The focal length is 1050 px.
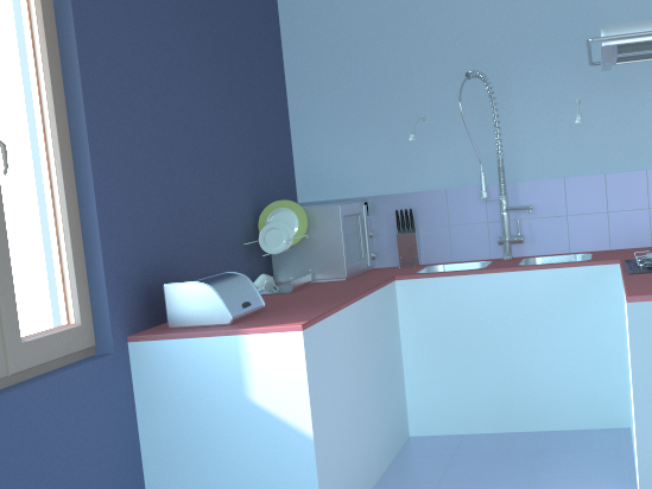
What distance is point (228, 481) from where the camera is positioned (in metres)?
3.42

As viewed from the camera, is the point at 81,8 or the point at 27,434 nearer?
the point at 27,434

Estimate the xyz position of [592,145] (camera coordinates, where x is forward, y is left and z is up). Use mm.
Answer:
(5125, -1297, 483)

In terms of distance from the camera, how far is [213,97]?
4.45 m

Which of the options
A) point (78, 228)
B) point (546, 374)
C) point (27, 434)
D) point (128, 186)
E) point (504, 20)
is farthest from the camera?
point (504, 20)

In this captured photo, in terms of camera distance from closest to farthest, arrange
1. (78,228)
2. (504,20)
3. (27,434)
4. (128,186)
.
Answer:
(27,434), (78,228), (128,186), (504,20)

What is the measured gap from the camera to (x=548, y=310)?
464 cm

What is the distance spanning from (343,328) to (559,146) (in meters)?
1.89

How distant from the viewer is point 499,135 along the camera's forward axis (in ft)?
16.7

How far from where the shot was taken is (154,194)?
380 centimetres

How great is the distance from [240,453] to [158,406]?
0.32 meters

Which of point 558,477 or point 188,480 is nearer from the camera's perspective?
point 188,480

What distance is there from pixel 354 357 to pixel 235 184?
1.09m

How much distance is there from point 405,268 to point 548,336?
859 mm

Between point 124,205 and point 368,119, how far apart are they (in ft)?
6.93

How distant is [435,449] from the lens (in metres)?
4.56

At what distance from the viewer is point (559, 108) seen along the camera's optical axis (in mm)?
5153

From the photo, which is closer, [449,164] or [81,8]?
[81,8]

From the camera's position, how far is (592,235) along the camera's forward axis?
16.9ft

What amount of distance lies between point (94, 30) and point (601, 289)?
2412mm

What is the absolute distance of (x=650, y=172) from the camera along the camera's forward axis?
5.05 meters

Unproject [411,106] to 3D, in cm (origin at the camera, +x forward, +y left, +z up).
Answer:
(534, -43, 69)

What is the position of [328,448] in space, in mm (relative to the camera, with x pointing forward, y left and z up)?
(3496, -8, -682)
